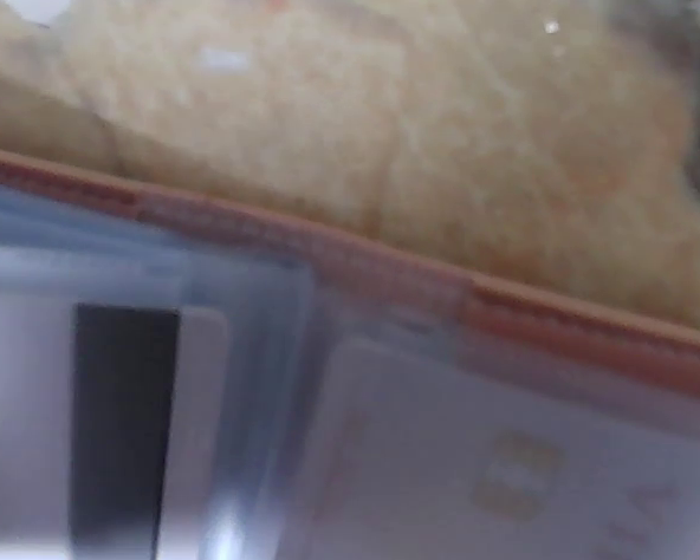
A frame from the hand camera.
### Estimate, in the real 3D scene, the distance from the thin whitish credit card at (124, 428) to the card holder at (557, 314). In meters, please. Round it.
0.06

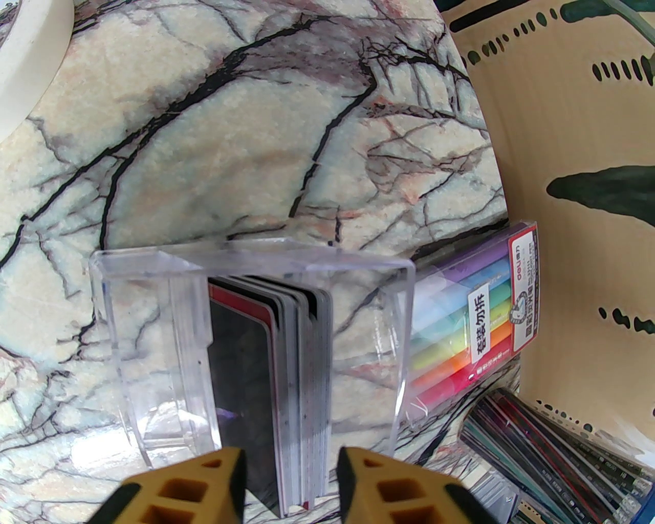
### Estimate, in the real 3D scene, the distance from the surface at (442, 186) to the credit cards at (297, 369). In meters, please. Round it.
0.14

